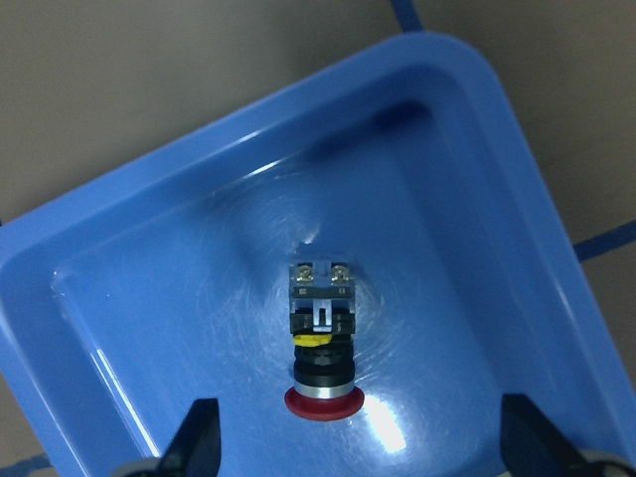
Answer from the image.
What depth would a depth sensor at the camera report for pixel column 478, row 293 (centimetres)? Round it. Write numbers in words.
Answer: twenty-four centimetres
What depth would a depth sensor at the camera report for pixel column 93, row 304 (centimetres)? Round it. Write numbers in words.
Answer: twenty-four centimetres
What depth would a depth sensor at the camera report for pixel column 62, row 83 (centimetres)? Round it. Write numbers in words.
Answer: twenty-three centimetres
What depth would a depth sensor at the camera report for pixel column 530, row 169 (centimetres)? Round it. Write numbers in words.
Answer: twenty centimetres
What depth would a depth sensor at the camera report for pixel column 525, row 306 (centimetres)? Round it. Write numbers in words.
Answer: twenty-three centimetres
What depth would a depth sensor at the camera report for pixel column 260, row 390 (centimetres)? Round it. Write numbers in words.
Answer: twenty-five centimetres
